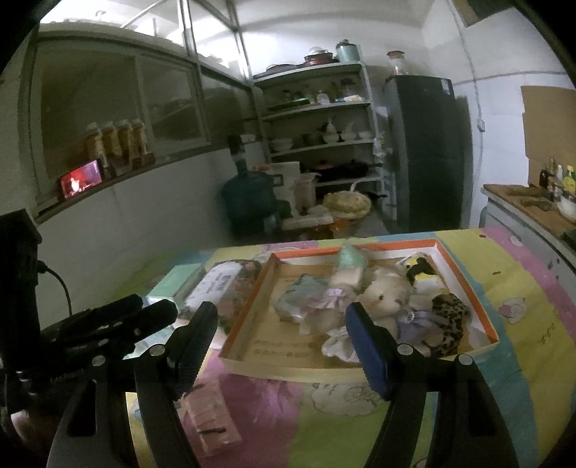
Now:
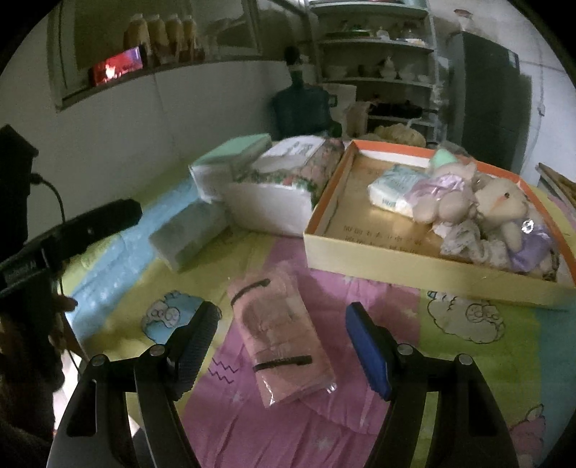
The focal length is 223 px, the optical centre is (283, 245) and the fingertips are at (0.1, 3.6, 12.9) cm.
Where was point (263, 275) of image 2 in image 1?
[199, 381]
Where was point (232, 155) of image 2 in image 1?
[173, 290]
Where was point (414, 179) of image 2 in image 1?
[309, 292]
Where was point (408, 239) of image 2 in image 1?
[303, 344]
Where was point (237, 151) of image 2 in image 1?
[177, 286]
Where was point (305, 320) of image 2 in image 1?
[223, 408]
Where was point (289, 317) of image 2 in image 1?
[214, 406]
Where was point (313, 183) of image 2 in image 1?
[225, 318]
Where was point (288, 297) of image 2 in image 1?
[214, 394]
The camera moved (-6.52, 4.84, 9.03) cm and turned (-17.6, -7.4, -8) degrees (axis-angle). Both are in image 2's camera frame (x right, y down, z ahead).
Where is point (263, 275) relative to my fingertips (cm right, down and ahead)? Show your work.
In image 1: (199, 381)
Lens distortion: too large to triangulate
Depth by eye ≈ 15.4 cm
Right of the camera = (x - centre x) · depth / focal length = (263 - 283) · 15.4 / 223 = -1.4 cm
Down from the camera = (y - centre y) · depth / focal length = (275 - 245) · 15.4 / 223 = 2.1 cm
From the fingertips = (right, down, depth) - fingertips = (-1.4, 2.1, 15.4) - (0.1, 3.6, 12.9) = (-1.5, -1.5, 2.5) cm
Between the fingers? no
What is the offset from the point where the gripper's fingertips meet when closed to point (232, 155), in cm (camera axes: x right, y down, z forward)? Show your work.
In image 1: (173, 290)
Lens distortion: too large to triangulate
Depth by eye ≈ 21.7 cm
Right of the camera ≈ -5.5 cm
Down from the camera ≈ -9.6 cm
From the fingertips = (right, down, depth) - fingertips = (-5.5, -9.6, 21.7) - (0.1, 3.6, 12.9) = (-5.6, -13.2, 8.8) cm
Between the fingers? no
